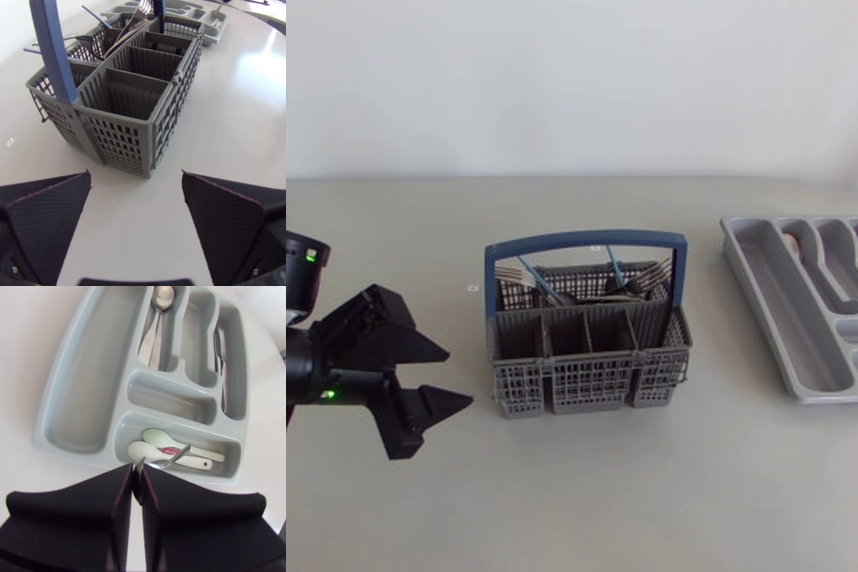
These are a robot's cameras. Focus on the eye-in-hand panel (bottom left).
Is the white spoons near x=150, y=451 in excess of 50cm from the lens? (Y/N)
N
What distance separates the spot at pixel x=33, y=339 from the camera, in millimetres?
211mm or so.
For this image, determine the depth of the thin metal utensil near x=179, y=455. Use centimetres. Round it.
I'd estimate 24cm.
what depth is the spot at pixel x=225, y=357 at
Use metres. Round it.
0.30m.
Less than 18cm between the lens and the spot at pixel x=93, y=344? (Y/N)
N
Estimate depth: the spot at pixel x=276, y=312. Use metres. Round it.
Around 0.44m.
